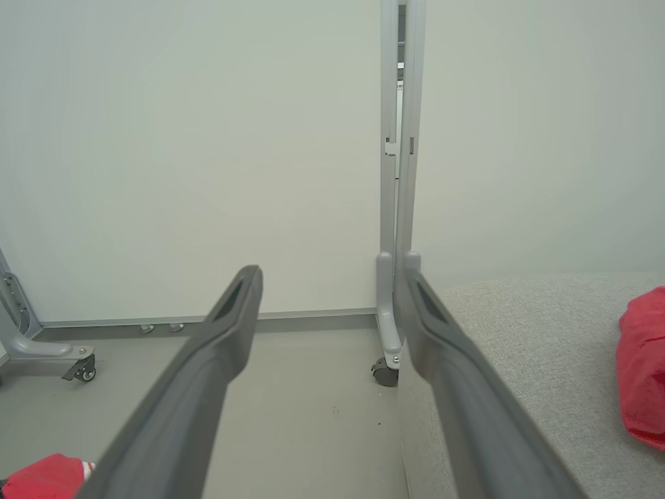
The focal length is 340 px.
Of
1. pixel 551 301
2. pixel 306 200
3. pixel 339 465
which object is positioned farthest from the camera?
pixel 306 200

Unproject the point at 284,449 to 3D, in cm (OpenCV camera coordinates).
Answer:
(-8.9, 37.1, 62.1)

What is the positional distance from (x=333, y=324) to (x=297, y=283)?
6.50 inches

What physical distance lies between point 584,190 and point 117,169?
1043 millimetres

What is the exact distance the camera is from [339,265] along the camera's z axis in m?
0.84

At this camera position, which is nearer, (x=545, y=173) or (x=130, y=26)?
(x=130, y=26)

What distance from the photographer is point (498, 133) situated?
71.9 centimetres

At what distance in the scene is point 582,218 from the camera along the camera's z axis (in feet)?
2.61

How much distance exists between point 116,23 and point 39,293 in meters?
0.70

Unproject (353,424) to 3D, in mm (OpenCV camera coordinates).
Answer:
(41, 342, 663)

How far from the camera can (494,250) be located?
2.704ft

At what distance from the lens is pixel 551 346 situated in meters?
0.33

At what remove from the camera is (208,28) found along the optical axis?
62.6cm

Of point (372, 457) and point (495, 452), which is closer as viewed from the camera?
point (495, 452)

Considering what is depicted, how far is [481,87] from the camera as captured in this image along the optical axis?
2.247 feet

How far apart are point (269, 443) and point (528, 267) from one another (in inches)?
27.96

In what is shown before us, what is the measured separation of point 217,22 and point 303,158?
0.30 metres

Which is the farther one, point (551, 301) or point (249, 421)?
point (249, 421)

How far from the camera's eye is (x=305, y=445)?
62.7 centimetres

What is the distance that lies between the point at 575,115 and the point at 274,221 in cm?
67.8

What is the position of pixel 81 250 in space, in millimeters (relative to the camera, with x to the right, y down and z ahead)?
(-623, 3, 804)

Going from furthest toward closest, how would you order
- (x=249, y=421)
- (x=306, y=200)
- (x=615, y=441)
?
(x=306, y=200) → (x=249, y=421) → (x=615, y=441)

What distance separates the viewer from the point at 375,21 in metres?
0.64
